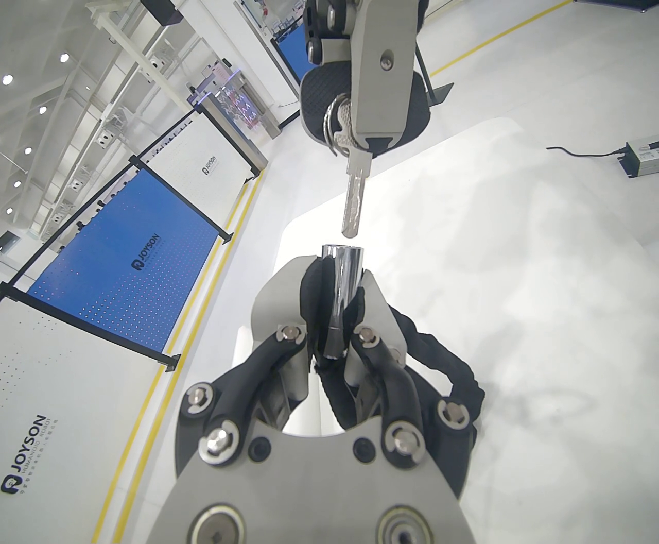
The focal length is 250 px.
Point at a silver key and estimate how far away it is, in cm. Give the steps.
Position in the image: (360, 159)
Edge pixels: (351, 237), (361, 149)
Size in the image = √((361 − 351)² + (237 − 149)²) = 89 px
Actual size ≈ 3.8 cm
Depth = focal length × actual size / size in the image = 250 × 3.8 / 89 = 10.7 cm
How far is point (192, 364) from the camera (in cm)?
183.3
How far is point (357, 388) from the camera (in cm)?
8.9
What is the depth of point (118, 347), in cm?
182.8
